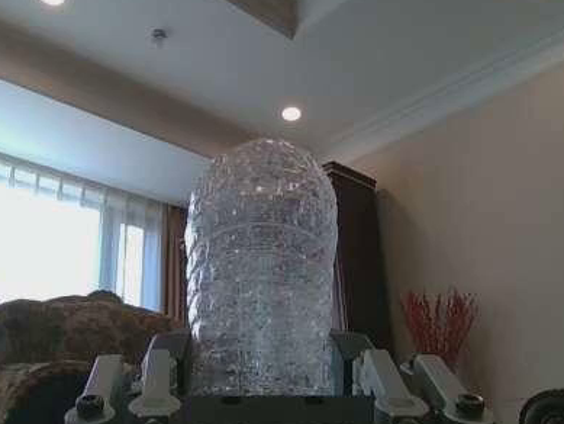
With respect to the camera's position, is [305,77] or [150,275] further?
[150,275]

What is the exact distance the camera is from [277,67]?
125.17 inches

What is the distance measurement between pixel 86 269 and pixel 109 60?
1541 mm

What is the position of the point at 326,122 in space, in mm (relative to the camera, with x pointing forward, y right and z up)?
(3743, 287, 581)

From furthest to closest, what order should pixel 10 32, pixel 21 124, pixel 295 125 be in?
pixel 295 125 > pixel 21 124 > pixel 10 32

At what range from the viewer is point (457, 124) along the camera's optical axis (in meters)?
3.291

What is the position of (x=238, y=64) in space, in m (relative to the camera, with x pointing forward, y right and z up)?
(3.130, -0.243, 0.813)

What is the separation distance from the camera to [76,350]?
5.288 feet

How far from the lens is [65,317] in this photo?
1666 mm

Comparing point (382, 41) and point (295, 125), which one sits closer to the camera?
point (382, 41)

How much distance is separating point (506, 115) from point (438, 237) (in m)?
0.731

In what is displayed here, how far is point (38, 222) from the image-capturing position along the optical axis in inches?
146.22

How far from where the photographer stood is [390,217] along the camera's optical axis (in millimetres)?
3447

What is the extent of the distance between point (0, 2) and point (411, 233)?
8.090ft

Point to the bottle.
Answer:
(260, 263)

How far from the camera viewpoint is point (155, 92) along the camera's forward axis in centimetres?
332.5

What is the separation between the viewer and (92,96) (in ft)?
10.224

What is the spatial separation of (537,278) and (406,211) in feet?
2.756
